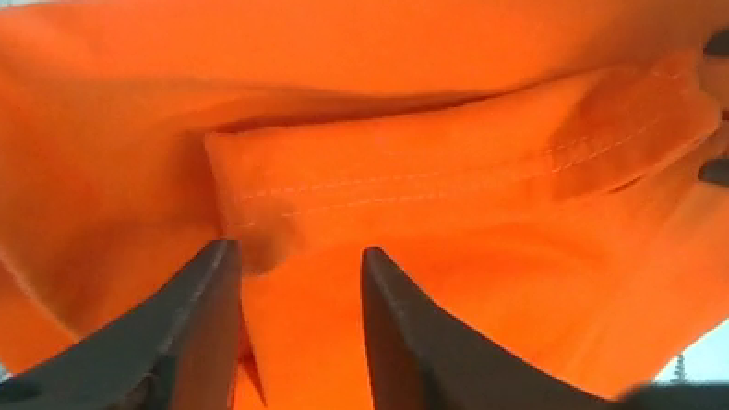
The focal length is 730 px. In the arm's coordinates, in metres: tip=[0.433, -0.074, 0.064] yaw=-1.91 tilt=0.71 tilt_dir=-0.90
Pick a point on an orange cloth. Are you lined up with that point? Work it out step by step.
Orange cloth: pixel (456, 78)
Spot straight below the gripper: (261, 229)
Offset right in the image ~ 0.063 m
Offset up in the image ~ 0.028 m
Image right, in the arm's axes = (cos(yaw), sin(yaw)) = (cos(-1.91), sin(-1.91)) = (-0.333, -0.943)
Image up, in the arm's axes = (-sin(yaw), cos(yaw)) = (0.943, -0.333)
Move = offset right * image right + offset up * image up = 0.063 * (-0.333, -0.943) + 0.028 * (0.943, -0.333) = (0.005, -0.069) m
Target = tip + move = (0.433, -0.074) + (0.005, -0.069) = (0.438, -0.143) m
Distance to move = sqrt(0.005**2 + (-0.069)**2) = 0.069 m
Lined up (within 0.02 m)? 0.069 >= 0.02, so no
